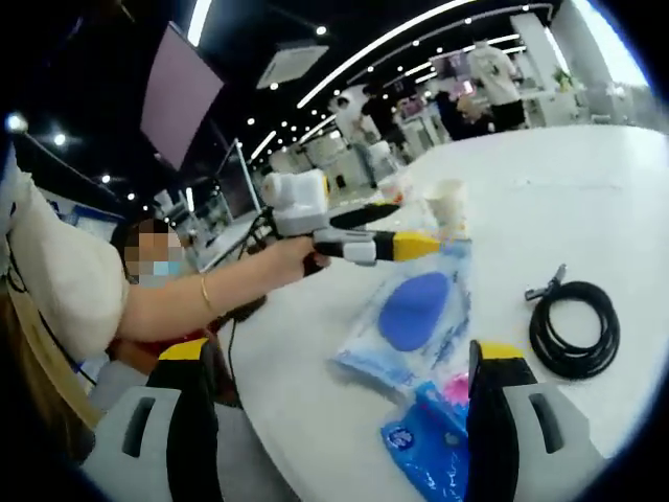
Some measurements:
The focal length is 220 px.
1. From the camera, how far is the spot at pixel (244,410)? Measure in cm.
22.0 centimetres
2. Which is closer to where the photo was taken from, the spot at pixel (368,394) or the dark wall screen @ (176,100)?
The spot at pixel (368,394)
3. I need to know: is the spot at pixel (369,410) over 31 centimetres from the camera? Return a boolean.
False
